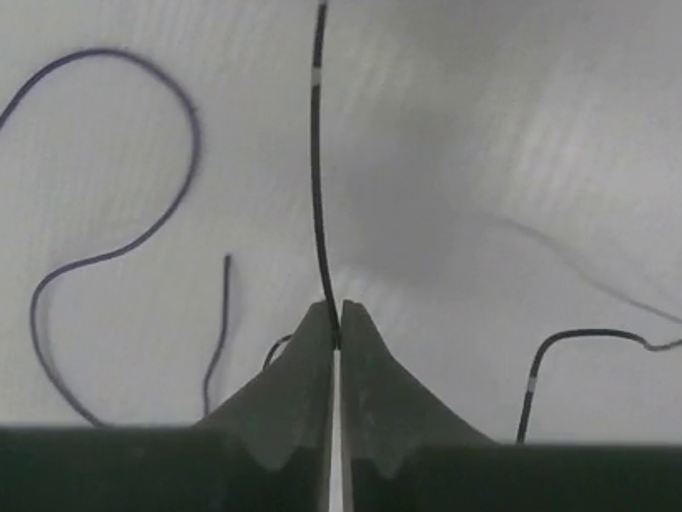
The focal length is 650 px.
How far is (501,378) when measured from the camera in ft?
0.74

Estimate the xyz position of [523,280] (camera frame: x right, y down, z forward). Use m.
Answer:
(0.060, 0.007, 0.216)

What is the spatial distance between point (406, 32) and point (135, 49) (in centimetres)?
8.7

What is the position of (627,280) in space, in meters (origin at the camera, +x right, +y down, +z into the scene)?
(0.094, 0.008, 0.213)

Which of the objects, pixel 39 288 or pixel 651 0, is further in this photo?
pixel 39 288

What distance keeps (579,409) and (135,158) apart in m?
0.17

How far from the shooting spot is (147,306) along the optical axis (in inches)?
9.12

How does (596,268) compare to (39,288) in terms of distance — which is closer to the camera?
(596,268)

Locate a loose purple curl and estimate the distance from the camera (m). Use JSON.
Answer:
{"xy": [195, 125], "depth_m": 0.214}

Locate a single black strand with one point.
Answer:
(316, 140)

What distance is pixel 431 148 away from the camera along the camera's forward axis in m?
0.21

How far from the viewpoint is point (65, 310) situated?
0.771 ft

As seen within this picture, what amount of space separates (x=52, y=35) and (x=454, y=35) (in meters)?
0.13

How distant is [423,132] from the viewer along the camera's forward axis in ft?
0.68

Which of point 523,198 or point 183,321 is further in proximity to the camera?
point 183,321

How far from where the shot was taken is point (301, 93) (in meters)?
0.21

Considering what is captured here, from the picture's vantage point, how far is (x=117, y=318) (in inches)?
9.21

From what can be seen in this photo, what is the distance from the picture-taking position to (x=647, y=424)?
0.23 metres

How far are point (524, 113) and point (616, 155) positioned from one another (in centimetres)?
3.2
